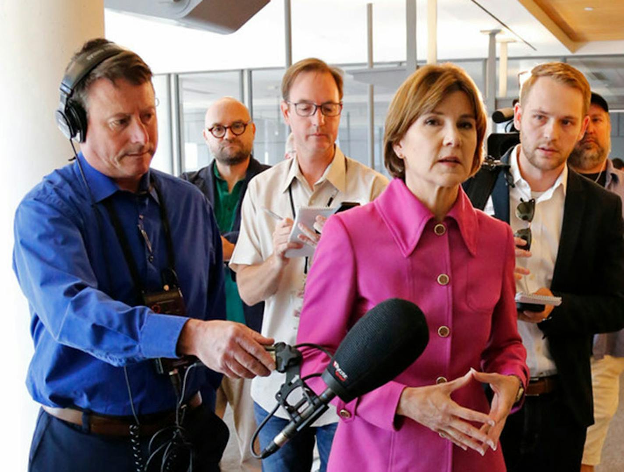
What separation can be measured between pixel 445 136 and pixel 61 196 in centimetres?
86

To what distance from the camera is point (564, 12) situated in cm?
996

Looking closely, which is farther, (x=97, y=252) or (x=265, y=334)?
(x=265, y=334)

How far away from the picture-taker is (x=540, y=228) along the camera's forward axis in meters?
2.34

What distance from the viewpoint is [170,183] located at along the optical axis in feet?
6.69

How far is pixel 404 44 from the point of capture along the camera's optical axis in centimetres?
1251

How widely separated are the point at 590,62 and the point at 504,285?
12103 millimetres

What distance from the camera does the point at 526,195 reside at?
7.80 ft

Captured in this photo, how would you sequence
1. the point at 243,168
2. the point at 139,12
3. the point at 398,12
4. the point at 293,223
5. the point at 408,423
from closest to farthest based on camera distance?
the point at 408,423 < the point at 293,223 < the point at 139,12 < the point at 243,168 < the point at 398,12

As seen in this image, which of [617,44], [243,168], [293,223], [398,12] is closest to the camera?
[293,223]

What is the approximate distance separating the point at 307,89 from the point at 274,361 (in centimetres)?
145

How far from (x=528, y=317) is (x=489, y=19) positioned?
868 cm

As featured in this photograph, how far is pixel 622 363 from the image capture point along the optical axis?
310 centimetres

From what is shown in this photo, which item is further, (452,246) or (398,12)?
(398,12)

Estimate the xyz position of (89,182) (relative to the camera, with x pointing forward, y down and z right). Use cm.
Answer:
(184, -12, -51)

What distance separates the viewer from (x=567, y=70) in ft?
7.70

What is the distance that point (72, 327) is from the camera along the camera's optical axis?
1.60m

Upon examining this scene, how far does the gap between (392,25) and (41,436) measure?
988cm

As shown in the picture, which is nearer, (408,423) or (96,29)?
(408,423)

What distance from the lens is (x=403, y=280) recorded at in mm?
1648

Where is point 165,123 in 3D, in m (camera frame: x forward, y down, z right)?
(14.31, -2.02, -2.63)

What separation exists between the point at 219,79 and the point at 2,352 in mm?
12312

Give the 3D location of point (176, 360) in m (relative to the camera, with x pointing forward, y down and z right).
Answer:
(1.77, 0.28, -0.30)
